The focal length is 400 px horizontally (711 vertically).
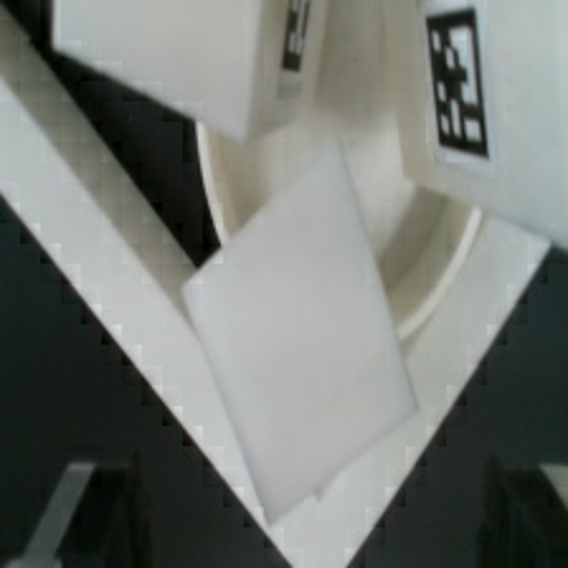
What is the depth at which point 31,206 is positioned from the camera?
5.57 inches

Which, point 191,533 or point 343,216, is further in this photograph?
point 191,533

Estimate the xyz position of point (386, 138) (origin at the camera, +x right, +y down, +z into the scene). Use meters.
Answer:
(0.039, -0.031, 0.157)

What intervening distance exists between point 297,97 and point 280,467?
0.059m

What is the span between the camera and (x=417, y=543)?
0.202 m

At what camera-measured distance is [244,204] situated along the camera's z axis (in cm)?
16.3

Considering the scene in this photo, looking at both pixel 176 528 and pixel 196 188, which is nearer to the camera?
pixel 196 188

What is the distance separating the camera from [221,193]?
15.0 cm

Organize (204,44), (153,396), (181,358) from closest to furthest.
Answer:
(204,44) < (181,358) < (153,396)

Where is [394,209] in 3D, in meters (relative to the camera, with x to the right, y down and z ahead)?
(0.043, -0.016, 0.163)

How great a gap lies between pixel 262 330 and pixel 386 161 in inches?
3.81

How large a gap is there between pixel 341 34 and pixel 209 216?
0.069 m

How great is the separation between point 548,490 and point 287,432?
0.050 meters

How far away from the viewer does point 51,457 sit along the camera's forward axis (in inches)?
7.68

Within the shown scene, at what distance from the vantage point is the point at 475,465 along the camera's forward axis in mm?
194

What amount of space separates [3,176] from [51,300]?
1.93 inches

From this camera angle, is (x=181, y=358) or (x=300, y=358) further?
(x=181, y=358)

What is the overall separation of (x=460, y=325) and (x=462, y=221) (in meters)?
0.022

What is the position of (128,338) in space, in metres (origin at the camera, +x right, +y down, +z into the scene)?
(-0.060, 0.012, 0.150)

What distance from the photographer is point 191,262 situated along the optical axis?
176 mm

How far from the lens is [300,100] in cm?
11.9

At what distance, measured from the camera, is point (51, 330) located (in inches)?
7.21

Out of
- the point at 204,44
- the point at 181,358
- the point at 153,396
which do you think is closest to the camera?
the point at 204,44
